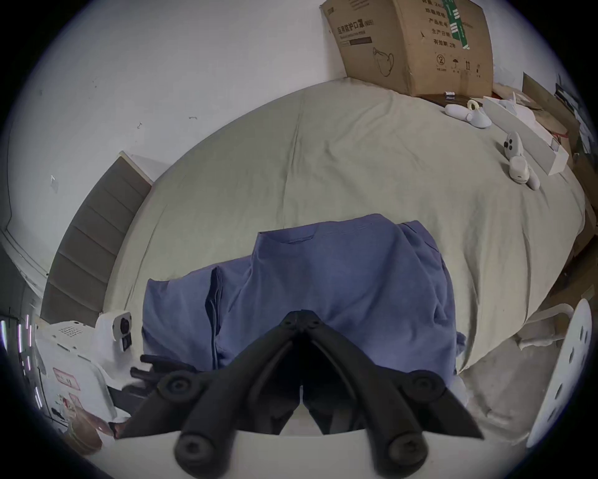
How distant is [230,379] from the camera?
0.153 ft

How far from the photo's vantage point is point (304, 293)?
0.161 metres

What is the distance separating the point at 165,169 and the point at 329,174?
1297mm

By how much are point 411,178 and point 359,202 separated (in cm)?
9.1

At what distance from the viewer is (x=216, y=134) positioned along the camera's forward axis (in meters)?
0.788

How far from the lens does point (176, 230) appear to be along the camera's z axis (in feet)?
1.240

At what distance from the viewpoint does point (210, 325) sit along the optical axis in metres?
0.195

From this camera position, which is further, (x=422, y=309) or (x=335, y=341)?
(x=422, y=309)

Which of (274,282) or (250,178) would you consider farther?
(250,178)

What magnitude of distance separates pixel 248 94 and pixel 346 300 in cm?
109.9

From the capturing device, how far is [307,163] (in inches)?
12.08

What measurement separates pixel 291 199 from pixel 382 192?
0.443 feet

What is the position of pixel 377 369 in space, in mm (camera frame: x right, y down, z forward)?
(31, 50, 52)

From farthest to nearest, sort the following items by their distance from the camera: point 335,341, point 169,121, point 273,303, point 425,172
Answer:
point 169,121, point 425,172, point 273,303, point 335,341

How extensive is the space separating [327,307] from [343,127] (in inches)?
14.98

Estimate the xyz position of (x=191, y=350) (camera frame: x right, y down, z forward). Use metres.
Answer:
(-0.146, 0.150, 0.180)

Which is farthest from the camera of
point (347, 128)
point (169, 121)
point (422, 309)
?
point (169, 121)

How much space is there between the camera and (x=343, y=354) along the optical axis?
63 millimetres

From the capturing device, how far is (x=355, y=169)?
0.846ft

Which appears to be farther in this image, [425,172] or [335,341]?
[425,172]

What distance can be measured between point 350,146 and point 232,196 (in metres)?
0.255

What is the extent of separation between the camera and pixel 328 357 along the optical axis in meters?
0.064

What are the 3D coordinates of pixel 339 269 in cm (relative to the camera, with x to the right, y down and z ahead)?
(3.7, 2.7, 15.7)
